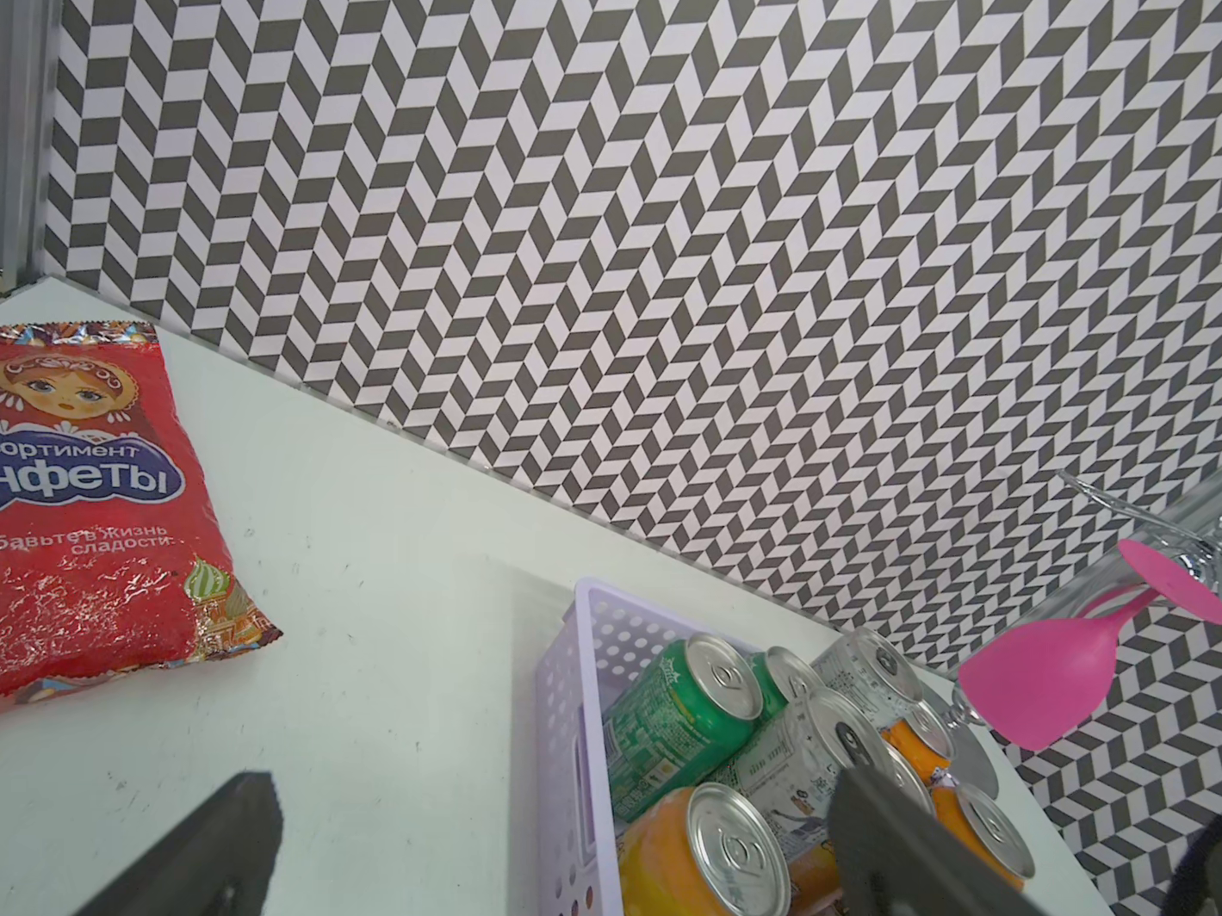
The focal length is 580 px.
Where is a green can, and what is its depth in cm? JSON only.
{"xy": [680, 717], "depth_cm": 32.3}
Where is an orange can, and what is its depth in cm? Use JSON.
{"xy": [704, 872], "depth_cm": 24.1}
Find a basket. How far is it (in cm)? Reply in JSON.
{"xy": [617, 631], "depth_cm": 41.6}
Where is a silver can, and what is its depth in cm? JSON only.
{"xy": [865, 667], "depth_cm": 37.8}
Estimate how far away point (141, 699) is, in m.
0.29
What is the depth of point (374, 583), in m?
0.42
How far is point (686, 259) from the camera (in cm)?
51.4
